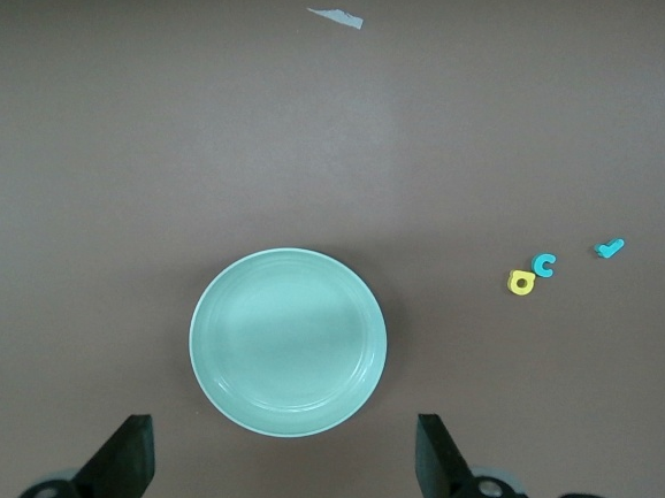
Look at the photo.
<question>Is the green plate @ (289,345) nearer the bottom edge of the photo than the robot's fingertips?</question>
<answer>no</answer>
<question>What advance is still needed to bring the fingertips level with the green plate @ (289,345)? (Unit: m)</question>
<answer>about 0.299 meters</answer>
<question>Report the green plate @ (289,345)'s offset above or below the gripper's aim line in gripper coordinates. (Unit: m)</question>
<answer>0.058 meters down</answer>
